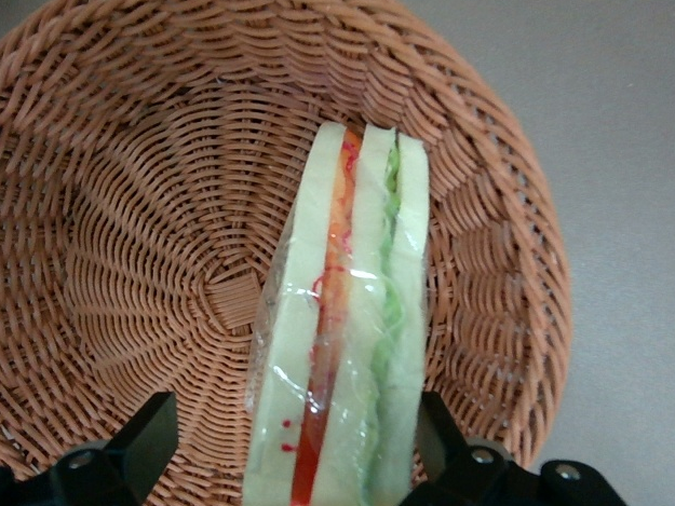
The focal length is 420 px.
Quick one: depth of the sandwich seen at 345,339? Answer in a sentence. The distance from the camera to the sandwich seen at 345,339 comes out to 12.5 cm.
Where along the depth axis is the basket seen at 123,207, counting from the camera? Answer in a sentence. The camera is separated from the basket seen at 123,207 by 22.2 cm.
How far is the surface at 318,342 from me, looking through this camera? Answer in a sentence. Relative to the camera, the surface at 318,342 sits at a depth of 12.3 cm.
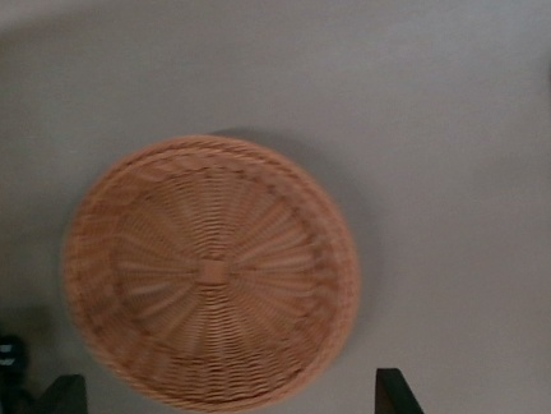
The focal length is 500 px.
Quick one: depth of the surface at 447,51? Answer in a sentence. The distance from the camera to the surface at 447,51 comes out to 48.2 cm.
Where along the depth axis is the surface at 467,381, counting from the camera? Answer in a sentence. The camera is separated from the surface at 467,381 by 56.4 cm.
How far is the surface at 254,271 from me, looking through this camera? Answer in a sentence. Relative to the camera, the surface at 254,271 sits at a depth of 52.7 cm.
